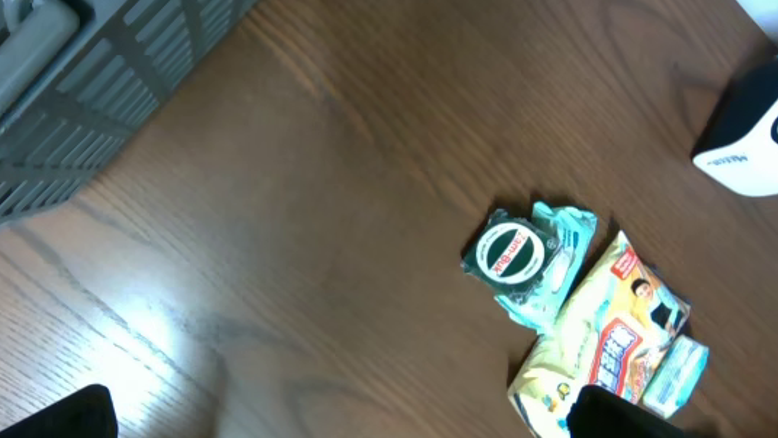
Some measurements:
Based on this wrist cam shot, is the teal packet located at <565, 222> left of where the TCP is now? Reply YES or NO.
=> NO.
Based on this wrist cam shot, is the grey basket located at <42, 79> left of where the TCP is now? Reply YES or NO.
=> YES.
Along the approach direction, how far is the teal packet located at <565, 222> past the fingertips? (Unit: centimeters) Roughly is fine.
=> 32
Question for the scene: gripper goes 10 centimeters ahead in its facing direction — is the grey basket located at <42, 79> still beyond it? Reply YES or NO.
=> NO.
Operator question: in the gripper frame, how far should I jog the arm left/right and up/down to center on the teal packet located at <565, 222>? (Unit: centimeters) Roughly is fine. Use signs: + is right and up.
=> 20, -9
